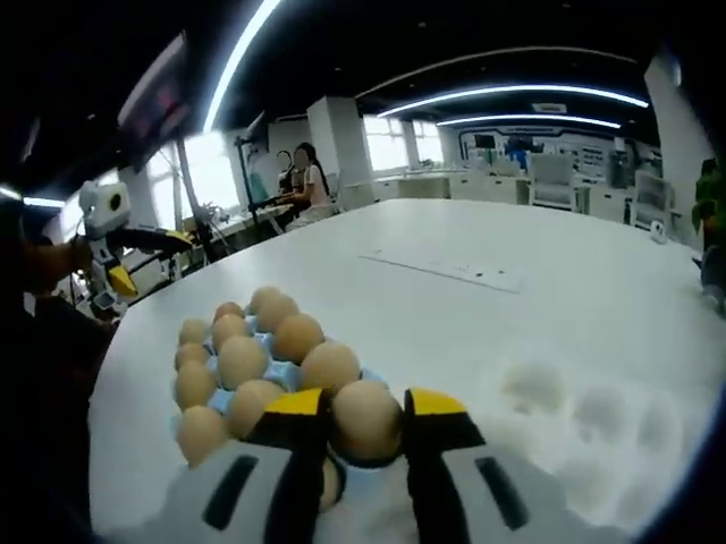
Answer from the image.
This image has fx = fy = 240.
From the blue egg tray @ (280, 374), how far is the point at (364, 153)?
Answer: I get 15.4 ft.
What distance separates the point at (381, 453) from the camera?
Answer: Roughly 0.3 ft.
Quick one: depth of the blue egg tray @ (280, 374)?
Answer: Approximately 0.5 ft.
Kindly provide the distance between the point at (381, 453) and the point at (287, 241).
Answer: Close to 2.1 ft.
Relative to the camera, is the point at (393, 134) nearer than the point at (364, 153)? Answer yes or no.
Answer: No.
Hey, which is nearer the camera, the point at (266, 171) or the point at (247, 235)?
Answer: The point at (247, 235), I think.
